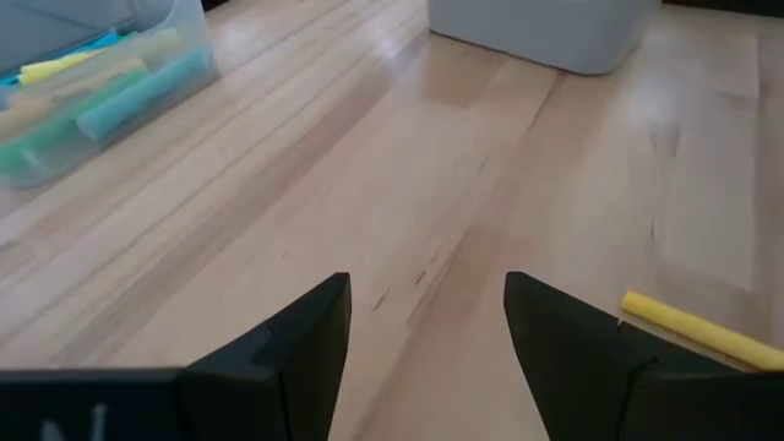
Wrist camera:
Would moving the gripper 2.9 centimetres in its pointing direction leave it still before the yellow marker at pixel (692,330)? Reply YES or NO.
YES
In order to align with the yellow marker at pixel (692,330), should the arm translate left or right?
right
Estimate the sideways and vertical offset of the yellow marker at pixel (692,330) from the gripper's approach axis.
right: 11.9 centimetres / down: 4.6 centimetres
